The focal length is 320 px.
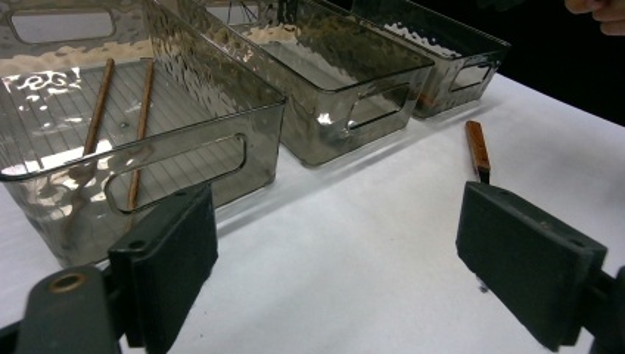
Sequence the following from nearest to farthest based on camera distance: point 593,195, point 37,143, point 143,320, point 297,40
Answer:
point 143,320
point 37,143
point 593,195
point 297,40

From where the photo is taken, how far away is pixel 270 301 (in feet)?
0.618

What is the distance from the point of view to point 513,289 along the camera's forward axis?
8.0cm

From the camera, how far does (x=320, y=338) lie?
0.582 ft

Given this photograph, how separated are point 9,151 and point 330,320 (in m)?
0.267

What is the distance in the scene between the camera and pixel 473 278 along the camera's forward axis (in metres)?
0.225

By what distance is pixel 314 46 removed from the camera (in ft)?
1.484

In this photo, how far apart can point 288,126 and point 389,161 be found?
10.6 centimetres

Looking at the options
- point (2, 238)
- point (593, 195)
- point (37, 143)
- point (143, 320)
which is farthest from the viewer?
point (593, 195)

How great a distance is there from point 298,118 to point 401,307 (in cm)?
16.0

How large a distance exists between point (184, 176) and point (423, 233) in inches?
7.53

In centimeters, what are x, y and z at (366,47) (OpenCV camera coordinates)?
(6.3, -15.2, 37.4)

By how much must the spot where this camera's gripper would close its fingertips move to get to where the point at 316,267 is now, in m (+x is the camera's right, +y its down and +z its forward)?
(-0.007, 0.052, 0.097)

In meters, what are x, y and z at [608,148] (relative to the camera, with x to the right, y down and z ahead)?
(0.386, -0.038, 0.415)

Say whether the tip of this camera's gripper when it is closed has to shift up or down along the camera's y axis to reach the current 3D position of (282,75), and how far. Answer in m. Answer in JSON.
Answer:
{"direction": "up", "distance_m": 0.089}

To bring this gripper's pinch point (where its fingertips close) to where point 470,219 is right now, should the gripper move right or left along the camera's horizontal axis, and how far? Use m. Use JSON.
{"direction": "right", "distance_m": 0.037}

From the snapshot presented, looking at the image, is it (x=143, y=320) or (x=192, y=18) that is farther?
(x=192, y=18)

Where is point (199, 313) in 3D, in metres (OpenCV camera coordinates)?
(-0.063, 0.076, 0.177)

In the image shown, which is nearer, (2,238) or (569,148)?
(2,238)

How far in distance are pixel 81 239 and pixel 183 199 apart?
0.413 feet

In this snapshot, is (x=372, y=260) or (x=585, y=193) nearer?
(x=372, y=260)

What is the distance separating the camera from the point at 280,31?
1.590 ft

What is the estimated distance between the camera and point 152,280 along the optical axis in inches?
2.47

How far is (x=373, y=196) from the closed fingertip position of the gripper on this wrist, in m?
0.163

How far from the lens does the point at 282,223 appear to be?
234 millimetres

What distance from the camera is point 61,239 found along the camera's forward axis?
0.536 feet

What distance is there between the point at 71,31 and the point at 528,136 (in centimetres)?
53.2
